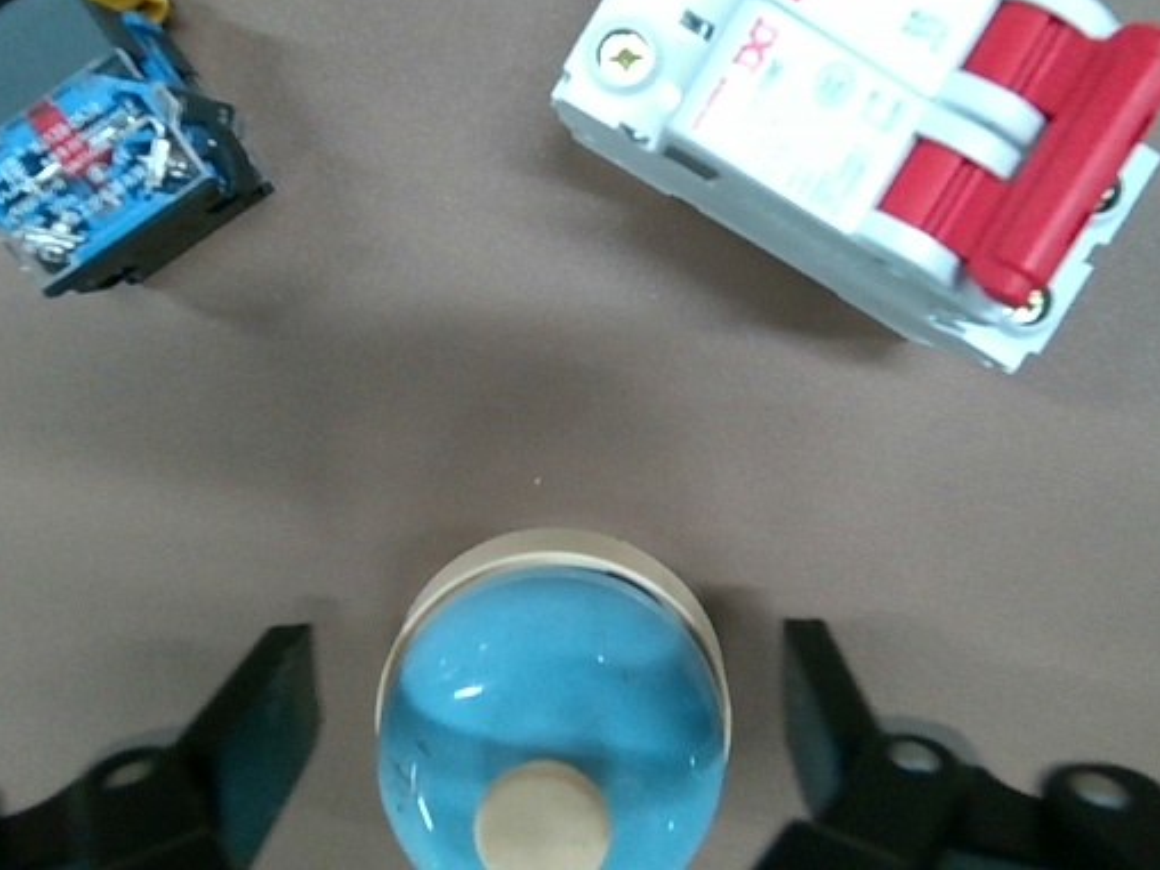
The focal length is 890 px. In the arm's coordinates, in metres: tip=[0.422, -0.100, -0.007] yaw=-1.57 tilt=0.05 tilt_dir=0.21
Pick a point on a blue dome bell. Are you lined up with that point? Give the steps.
Blue dome bell: pixel (551, 715)
Going straight down, the gripper lands at: (547, 647)
Error right in the image ≈ 0.002 m
Error up in the image ≈ 0.002 m
Image right, in the arm's axes = (cos(yaw), sin(yaw)) = (cos(-1.57), sin(-1.57)) = (0.001, -1.000)
Image up, in the arm's axes = (-sin(yaw), cos(yaw)) = (1.000, 0.001)
Move = error right × image right + error up × image up = 0.002 × (0.001, -1.000) + 0.002 × (1.000, 0.001) = (0.002, -0.002) m
Goal = tip + move = (0.422, -0.100) + (0.002, -0.002) = (0.424, -0.102) m
Distance to move = √(0.002² + (-0.002)²) = 0.003 m
Lined up (within 0.02 m)? 0.003 < 0.02, so yes
